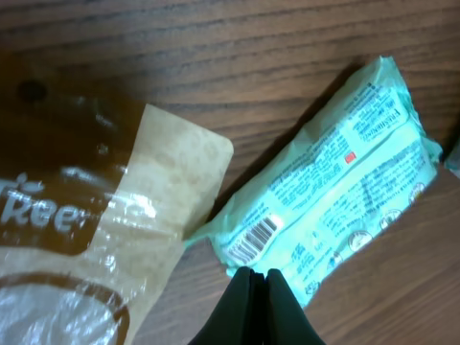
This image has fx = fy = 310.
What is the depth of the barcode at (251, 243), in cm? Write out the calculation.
Physical size ≈ 2.7 cm
Opposite edges: (236, 259), (278, 217)
Size in pixels = √((278 − 236)² + (259 − 217)²) = 59 px
Distance = focal length × physical size / size in pixels = 310 × 2.7 / 59 = 14.2 cm
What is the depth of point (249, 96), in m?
0.14
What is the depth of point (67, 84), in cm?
11.1
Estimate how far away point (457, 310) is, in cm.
28.9
